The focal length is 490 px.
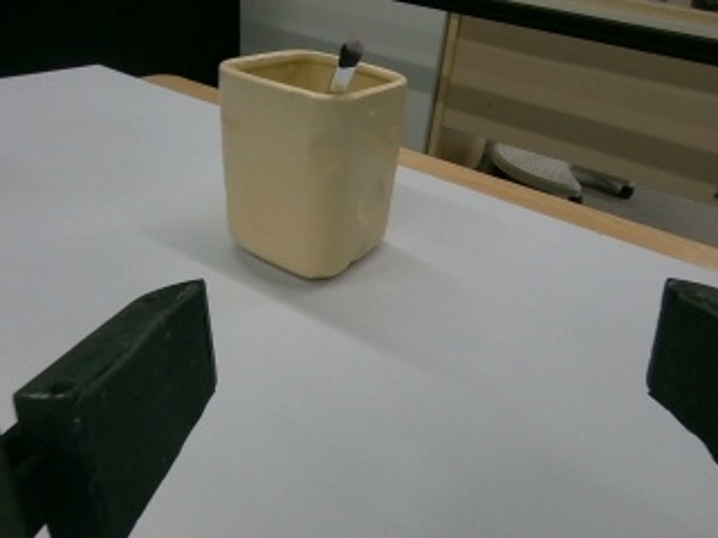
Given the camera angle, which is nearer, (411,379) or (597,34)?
(411,379)

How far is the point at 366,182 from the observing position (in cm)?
26.7

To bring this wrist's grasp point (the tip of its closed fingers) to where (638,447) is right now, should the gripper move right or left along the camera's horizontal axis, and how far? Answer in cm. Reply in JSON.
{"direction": "right", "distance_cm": 10.9}

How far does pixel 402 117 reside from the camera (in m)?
0.273

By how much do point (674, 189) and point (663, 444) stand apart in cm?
129.2

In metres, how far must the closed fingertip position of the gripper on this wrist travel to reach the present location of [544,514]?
0.123

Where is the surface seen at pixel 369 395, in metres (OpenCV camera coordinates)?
(0.005, 0.058, 0.222)

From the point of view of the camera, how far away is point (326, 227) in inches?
10.39

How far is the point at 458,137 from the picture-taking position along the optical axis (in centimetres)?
170.5

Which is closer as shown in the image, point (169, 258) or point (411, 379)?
point (411, 379)

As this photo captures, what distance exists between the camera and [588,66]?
4.004 feet

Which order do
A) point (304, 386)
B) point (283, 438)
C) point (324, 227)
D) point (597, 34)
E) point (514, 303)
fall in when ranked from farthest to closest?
1. point (597, 34)
2. point (514, 303)
3. point (324, 227)
4. point (304, 386)
5. point (283, 438)

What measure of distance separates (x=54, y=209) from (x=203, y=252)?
0.111 m

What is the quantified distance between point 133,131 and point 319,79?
236 mm

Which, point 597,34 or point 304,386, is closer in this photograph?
point 304,386

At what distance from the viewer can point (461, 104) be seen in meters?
1.465

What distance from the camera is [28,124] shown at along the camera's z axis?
44.7 cm

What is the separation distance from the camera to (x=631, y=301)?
11.89 inches

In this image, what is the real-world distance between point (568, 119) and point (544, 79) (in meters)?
0.130

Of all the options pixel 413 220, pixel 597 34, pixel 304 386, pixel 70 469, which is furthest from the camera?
pixel 597 34

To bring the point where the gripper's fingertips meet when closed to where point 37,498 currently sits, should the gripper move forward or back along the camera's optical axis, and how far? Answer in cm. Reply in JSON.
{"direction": "back", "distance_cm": 5.3}

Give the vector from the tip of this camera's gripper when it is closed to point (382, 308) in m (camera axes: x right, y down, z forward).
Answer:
(-0.002, 0.016, 0.164)

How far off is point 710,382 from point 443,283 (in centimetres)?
22.6

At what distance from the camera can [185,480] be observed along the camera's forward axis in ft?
0.597

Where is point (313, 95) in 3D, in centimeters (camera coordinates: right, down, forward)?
(-2.1, -7.9, 22.3)

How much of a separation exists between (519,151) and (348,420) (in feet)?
6.576

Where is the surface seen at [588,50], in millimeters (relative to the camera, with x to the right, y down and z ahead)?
(588, -559, 1204)
